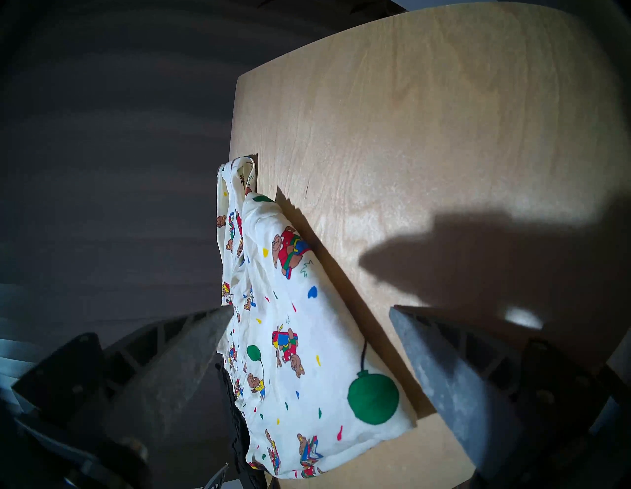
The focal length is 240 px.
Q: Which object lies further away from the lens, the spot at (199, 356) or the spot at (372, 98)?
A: the spot at (372, 98)
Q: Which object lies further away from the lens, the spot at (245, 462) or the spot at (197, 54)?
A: the spot at (197, 54)
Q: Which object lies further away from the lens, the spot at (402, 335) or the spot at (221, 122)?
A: the spot at (221, 122)
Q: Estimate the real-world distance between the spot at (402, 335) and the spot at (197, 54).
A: 107.7 centimetres
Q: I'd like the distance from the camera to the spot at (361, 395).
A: 10.9 centimetres
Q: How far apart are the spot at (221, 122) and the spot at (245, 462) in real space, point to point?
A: 109.3 centimetres
